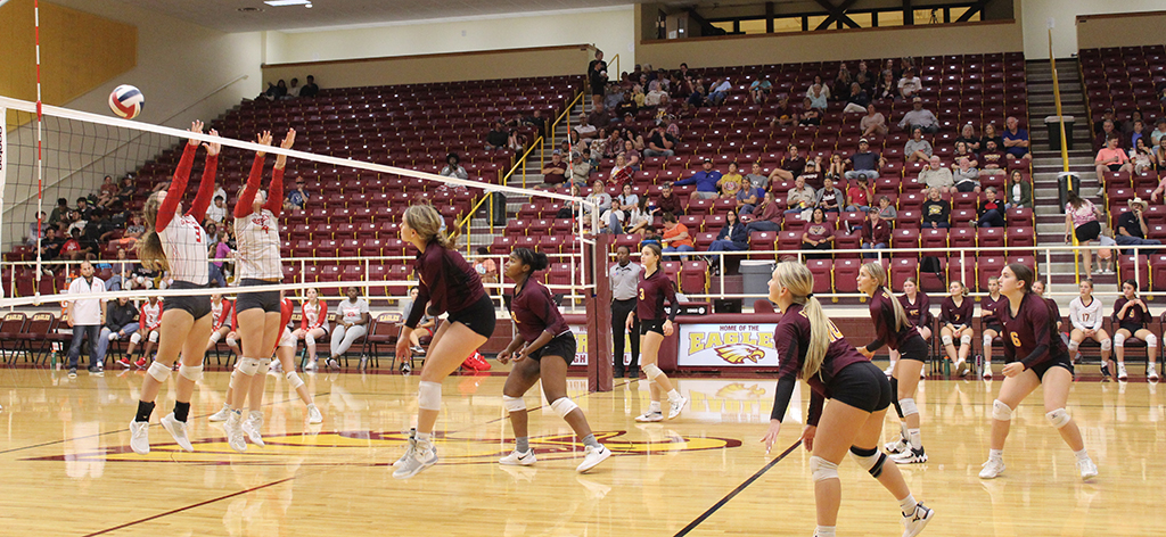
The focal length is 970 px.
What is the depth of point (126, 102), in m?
7.06
